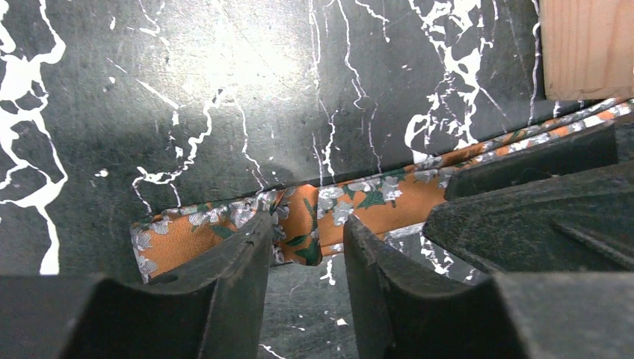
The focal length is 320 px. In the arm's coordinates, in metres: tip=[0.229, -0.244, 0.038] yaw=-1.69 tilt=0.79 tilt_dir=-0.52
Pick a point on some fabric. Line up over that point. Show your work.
Fabric: pixel (392, 197)
Where the gripper would land: (306, 221)
Error right in the image ≈ 0.055 m
Error up in the image ≈ 0.006 m
Image right, in the arm's axes = (cos(yaw), sin(yaw)) = (cos(-1.69), sin(-1.69)) = (-0.119, -0.993)
Image up, in the arm's axes = (-sin(yaw), cos(yaw)) = (0.993, -0.119)
Move = error right × image right + error up × image up = 0.055 × (-0.119, -0.993) + 0.006 × (0.993, -0.119) = (-0.001, -0.055) m
New position = tip + move = (0.229, -0.244) + (-0.001, -0.055) = (0.228, -0.299) m
Distance to move = √((-0.001)² + (-0.055)²) = 0.055 m
Lined up already (within 0.02 m)? 0.055 ≥ 0.02, so no
